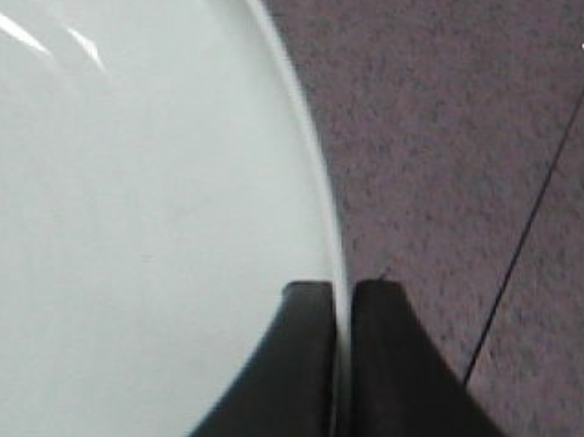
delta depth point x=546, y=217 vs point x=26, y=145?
The depth of point x=546, y=217 exceeds that of point x=26, y=145 by 33.0cm.
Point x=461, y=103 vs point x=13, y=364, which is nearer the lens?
Of point x=461, y=103 and point x=13, y=364, nearest the camera position is point x=13, y=364.
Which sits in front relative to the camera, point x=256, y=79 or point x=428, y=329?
Measured from the camera, the closer of point x=256, y=79 and point x=428, y=329 is point x=256, y=79.
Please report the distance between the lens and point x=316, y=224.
The distance from the camera to point x=316, y=224 comes out to 13.0cm.
